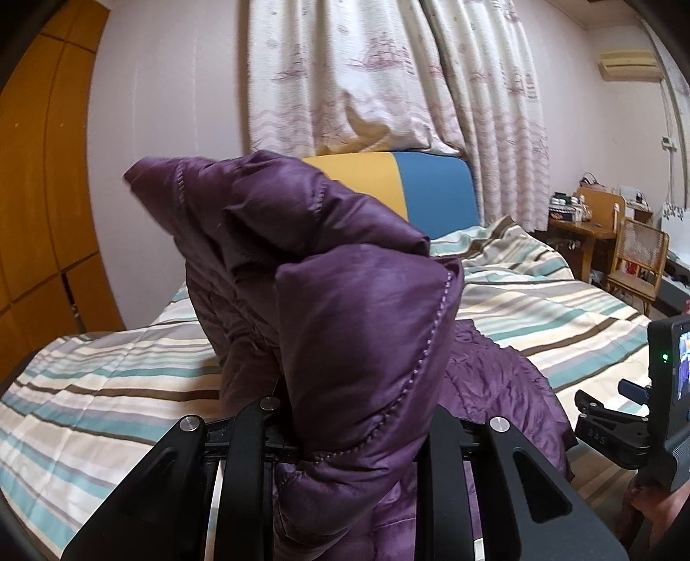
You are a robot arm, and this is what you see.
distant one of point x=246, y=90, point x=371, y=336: Point x=246, y=90.
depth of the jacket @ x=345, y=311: 65 mm.
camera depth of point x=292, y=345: 69 mm.
